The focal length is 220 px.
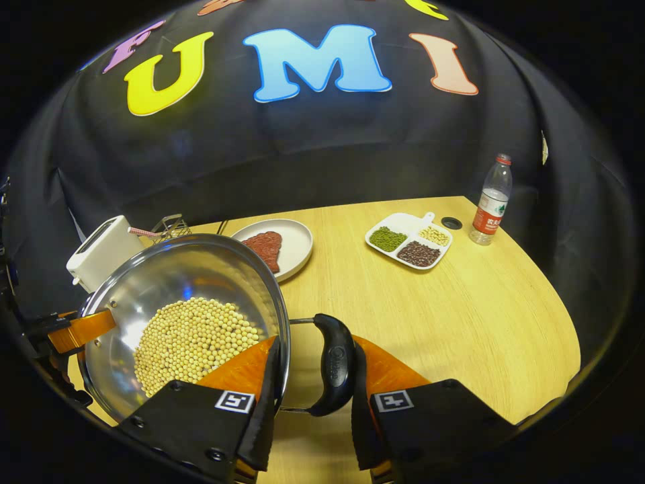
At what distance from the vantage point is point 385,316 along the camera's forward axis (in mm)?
302

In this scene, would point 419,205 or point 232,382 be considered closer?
point 232,382

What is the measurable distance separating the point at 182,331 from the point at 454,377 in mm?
338

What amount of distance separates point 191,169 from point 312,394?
681 mm

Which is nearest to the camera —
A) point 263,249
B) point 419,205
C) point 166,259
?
point 166,259

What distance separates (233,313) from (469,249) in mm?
459

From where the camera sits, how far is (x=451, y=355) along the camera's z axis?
22.0cm

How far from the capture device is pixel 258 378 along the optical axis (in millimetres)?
81

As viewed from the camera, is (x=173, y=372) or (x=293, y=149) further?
(x=293, y=149)

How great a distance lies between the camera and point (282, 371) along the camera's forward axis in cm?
9.9

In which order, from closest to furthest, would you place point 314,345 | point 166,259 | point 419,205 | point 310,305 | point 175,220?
point 166,259
point 314,345
point 310,305
point 175,220
point 419,205

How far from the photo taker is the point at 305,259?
0.400m

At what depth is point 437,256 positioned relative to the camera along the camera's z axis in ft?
1.223

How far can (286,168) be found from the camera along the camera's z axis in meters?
0.561

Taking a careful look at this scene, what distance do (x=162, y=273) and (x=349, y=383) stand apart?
9.74 inches

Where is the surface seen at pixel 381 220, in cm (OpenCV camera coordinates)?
(13.8, -5.6, 48.6)

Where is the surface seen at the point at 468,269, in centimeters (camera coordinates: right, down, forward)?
(28.5, 5.8, 35.0)

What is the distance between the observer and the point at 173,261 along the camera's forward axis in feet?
0.694

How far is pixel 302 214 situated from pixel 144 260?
444 mm

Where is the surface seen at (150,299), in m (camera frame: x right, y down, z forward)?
(-0.217, 0.081, 0.200)

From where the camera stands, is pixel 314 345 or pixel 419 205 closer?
pixel 314 345

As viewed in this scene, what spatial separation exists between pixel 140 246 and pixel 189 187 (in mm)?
259

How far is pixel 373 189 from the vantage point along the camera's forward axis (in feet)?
1.997
